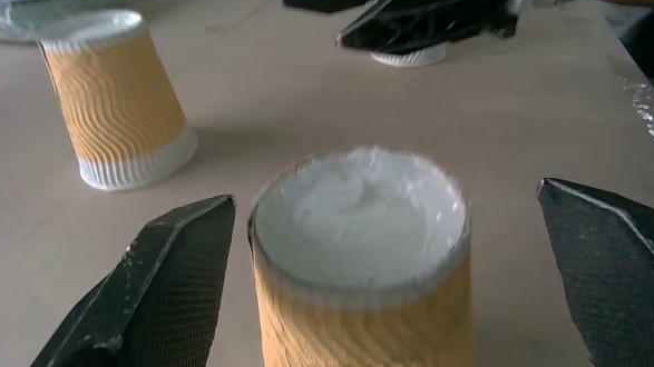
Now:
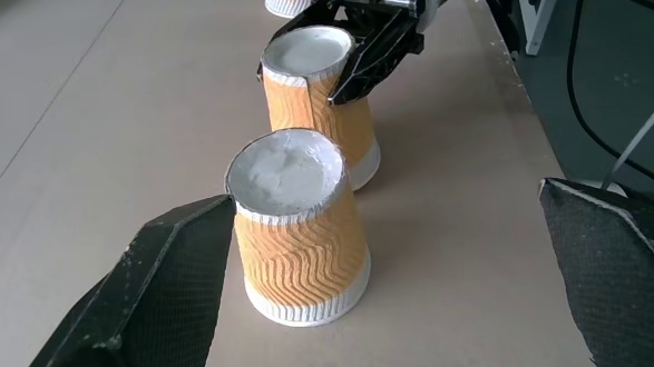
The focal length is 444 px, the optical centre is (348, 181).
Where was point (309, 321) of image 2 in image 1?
out of view
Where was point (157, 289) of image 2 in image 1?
on the gripper
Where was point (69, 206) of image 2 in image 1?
[85, 232]
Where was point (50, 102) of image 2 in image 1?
hidden
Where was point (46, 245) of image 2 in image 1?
[37, 275]
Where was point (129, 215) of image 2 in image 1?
hidden
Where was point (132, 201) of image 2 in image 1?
hidden
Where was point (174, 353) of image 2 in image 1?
on the gripper
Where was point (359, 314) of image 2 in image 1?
out of view
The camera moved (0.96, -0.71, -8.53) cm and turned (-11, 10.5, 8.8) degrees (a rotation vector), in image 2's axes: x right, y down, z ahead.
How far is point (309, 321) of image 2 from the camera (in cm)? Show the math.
In image 1: out of view, so can't triangulate
Depth by eye ≈ 22.5 cm
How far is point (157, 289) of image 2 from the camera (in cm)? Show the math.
In image 1: it moves with the camera, so can't triangulate
Depth by eye ≈ 6.5 cm
